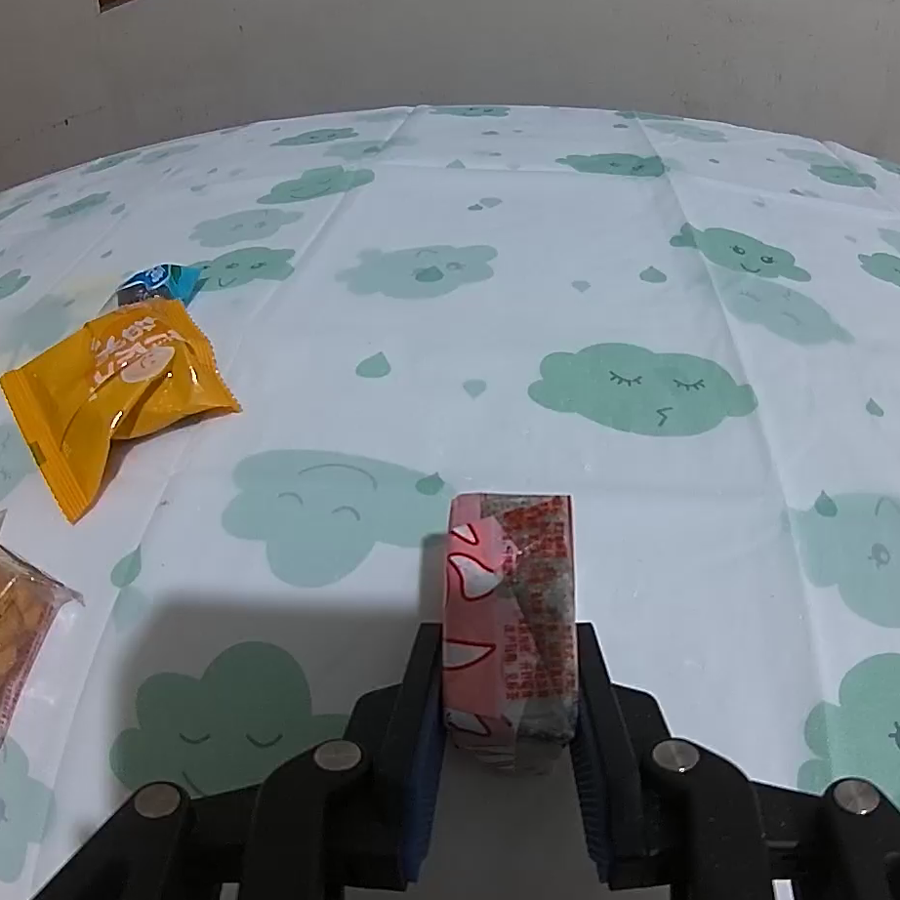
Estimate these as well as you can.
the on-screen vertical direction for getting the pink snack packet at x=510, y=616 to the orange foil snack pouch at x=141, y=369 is up
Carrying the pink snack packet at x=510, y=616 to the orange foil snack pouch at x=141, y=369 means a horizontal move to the left in the frame.
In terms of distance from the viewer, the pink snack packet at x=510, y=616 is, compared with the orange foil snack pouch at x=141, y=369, closer.
